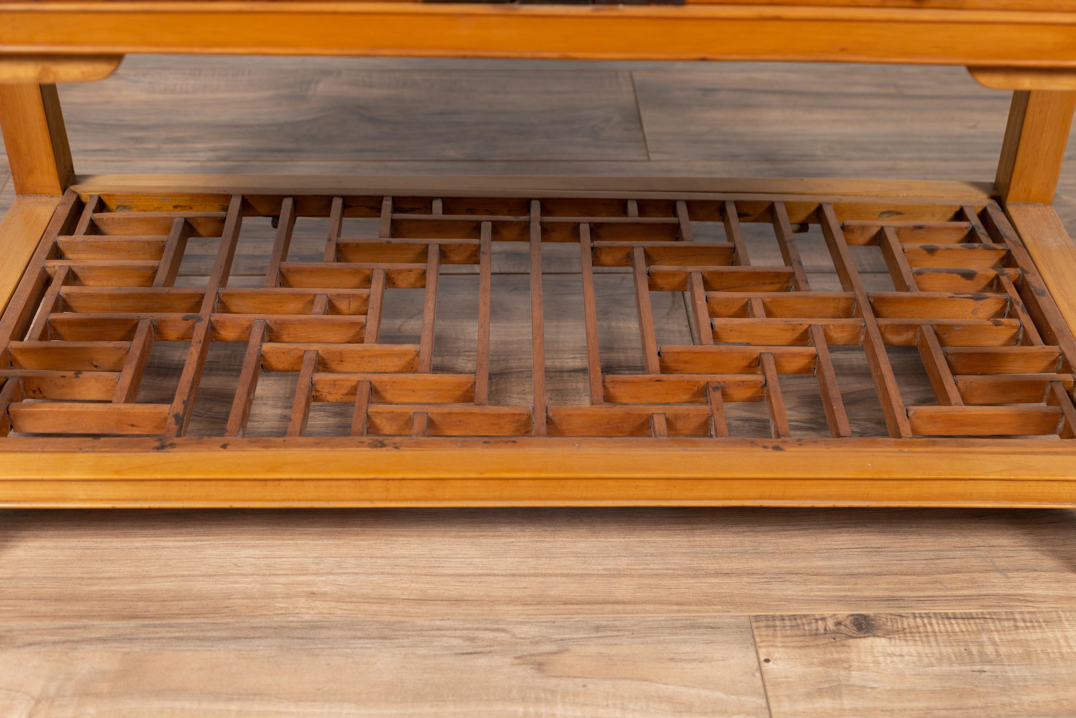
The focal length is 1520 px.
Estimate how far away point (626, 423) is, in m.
1.31
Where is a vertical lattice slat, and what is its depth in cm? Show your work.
Pixel: (206, 322)
Edge pixels: (173, 434), (240, 195)
Size in the image = sqrt((240 - 173)^2 + (434 - 195)^2) = 248 px
Actual size ≈ 22.0 cm
Depth = focal length * actual size / size in the image = 1520 * 22.0 / 248 = 134.8 cm
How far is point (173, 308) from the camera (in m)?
1.40
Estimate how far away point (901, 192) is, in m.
1.52
